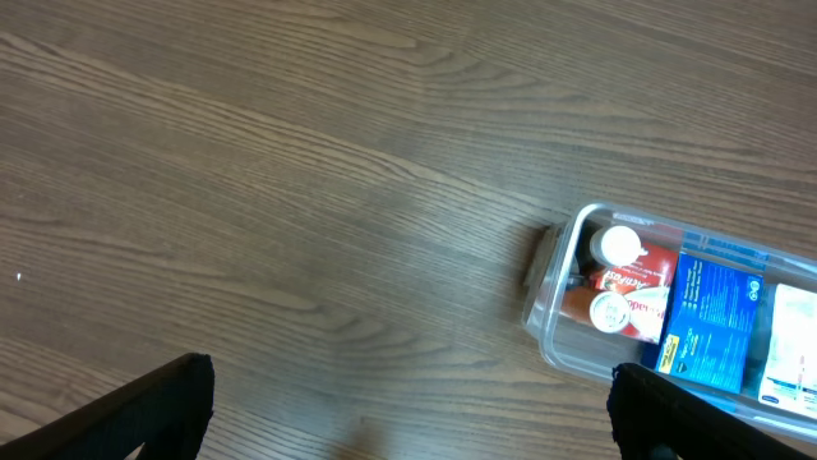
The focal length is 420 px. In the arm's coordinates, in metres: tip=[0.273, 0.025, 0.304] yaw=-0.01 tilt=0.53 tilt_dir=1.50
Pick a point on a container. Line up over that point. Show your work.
Container: pixel (719, 248)
Going straight down, the gripper lands at: (396, 289)
Gap right in the image ≈ 0.263 m
Gap up in the image ≈ 0.042 m
Image right, in the arm's axes = (cos(yaw), sin(yaw)) = (cos(-0.01), sin(-0.01)) = (1.000, -0.010)
Image up, in the arm's axes = (-sin(yaw), cos(yaw)) = (0.010, 1.000)
Move = gap right · image right + gap up · image up = 0.263 · (1.000, -0.010) + 0.042 · (0.010, 1.000) = (0.263, 0.039) m
Goal = tip + move = (0.273, 0.025) + (0.263, 0.039) = (0.536, 0.064) m
Distance to move = √(0.263² + 0.039²) = 0.266 m
Already lined up (within 0.02 m)? 0.266 ≥ 0.02, so no
